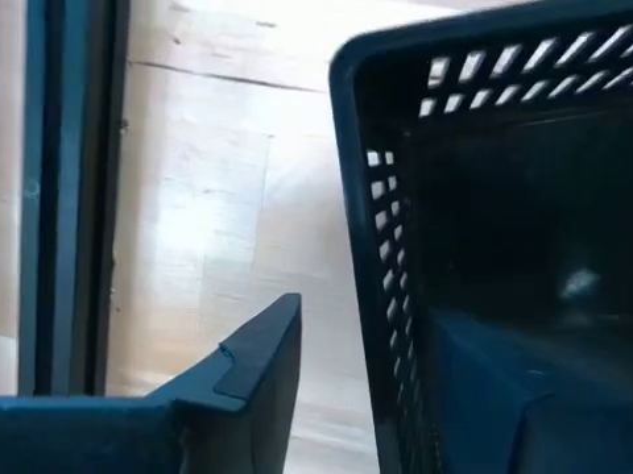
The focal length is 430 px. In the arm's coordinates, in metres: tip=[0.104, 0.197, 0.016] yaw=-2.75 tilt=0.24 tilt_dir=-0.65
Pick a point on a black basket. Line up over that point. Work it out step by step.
Black basket: at (541, 117)
Going straight down, the gripper lands at: (365, 315)
Gap right in the picture ≈ 0.049 m
Gap up in the picture ≈ 0.052 m
Picture right, in the arm's axes = (cos(yaw), sin(yaw)) = (cos(-2.75), sin(-2.75)) = (-0.924, -0.382)
Picture up, in the arm's axes = (-sin(yaw), cos(yaw)) = (0.382, -0.924)
Move = gap right × picture right + gap up × picture up = 0.049 × (-0.924, -0.382) + 0.052 × (0.382, -0.924) = (-0.025, -0.067) m
New position = tip + move = (0.104, 0.197) + (-0.025, -0.067) = (0.079, 0.130) m
Length of the move = √((-0.025)² + (-0.067)²) = 0.072 m
Lined up already (within 0.02 m)? 0.072 ≥ 0.02, so no
